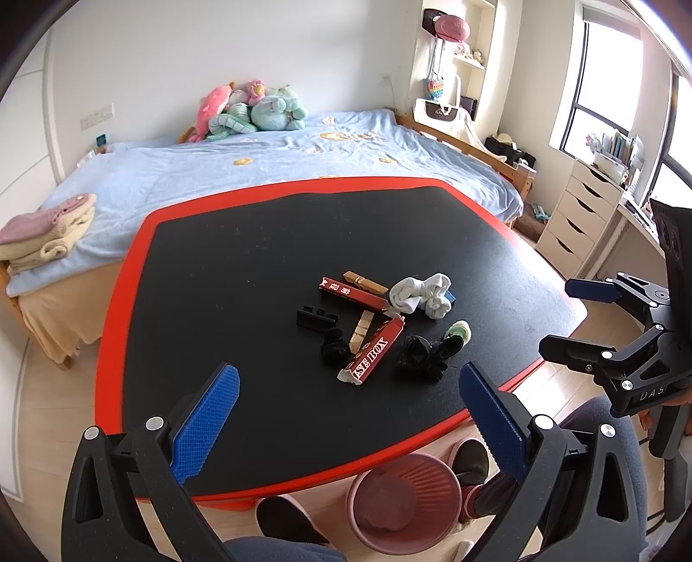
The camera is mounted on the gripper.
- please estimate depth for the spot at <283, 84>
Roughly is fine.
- 1163 millimeters from the camera.
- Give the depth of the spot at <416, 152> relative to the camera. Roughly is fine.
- Somewhere near 1065 millimeters.
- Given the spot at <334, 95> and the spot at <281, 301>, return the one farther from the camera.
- The spot at <334, 95> lies farther out.
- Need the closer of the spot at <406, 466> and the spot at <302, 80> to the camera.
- Going with the spot at <406, 466>.
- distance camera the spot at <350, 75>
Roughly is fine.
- Around 1245 millimeters.
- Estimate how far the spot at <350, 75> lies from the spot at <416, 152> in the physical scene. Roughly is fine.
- Around 788 millimeters.
